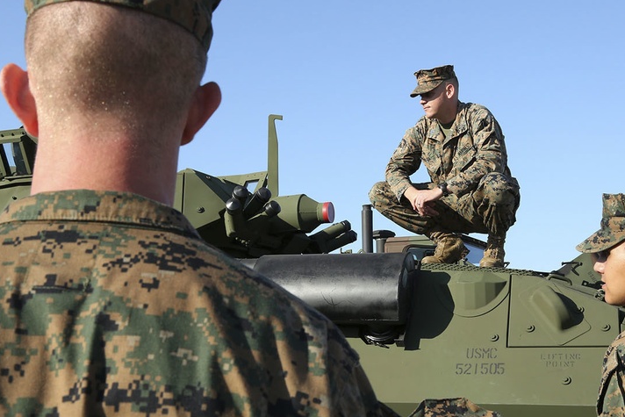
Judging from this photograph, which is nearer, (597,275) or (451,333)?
(451,333)

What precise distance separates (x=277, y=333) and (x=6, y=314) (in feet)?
1.39

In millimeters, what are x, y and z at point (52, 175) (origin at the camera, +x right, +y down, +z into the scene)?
(-447, -57, 1653)

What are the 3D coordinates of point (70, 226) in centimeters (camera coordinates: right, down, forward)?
(-40, 3, 160)

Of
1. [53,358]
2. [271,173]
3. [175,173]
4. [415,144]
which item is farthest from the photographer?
[271,173]

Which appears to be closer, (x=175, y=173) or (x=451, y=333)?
(x=175, y=173)

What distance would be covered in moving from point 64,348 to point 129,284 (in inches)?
5.4

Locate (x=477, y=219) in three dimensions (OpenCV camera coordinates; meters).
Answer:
(1.21, 0.08, 6.98)

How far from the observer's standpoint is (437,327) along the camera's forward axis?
20.4 feet

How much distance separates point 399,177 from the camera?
296 inches

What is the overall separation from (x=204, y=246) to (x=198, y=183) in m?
7.73

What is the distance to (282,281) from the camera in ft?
20.5

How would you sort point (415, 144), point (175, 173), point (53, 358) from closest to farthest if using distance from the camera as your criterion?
point (53, 358) → point (175, 173) → point (415, 144)

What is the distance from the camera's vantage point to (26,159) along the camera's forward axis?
10.2 m

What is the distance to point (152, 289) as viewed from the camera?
60.2 inches

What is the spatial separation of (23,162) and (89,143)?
9076 millimetres

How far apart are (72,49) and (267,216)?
7.52 m

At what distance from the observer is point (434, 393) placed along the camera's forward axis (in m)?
6.02

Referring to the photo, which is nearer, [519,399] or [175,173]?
[175,173]

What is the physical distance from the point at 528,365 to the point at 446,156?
202 centimetres

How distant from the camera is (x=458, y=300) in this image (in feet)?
20.5

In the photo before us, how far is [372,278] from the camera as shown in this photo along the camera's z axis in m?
6.00

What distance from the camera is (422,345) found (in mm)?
6191
